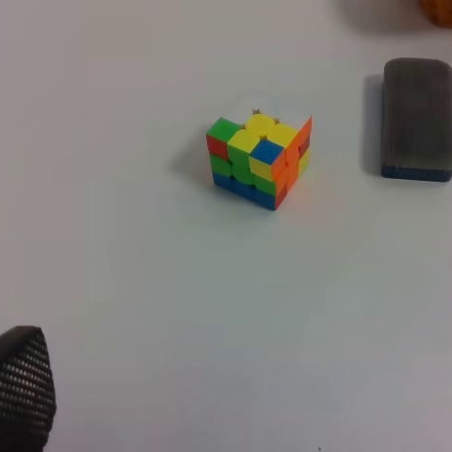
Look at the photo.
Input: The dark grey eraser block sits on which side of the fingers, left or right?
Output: Right.
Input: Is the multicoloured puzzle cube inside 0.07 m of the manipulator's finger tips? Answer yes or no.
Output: No.
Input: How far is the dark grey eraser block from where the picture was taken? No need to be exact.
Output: 0.32 m.
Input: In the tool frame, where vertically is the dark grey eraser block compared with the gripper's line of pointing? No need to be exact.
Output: 0.01 m up.
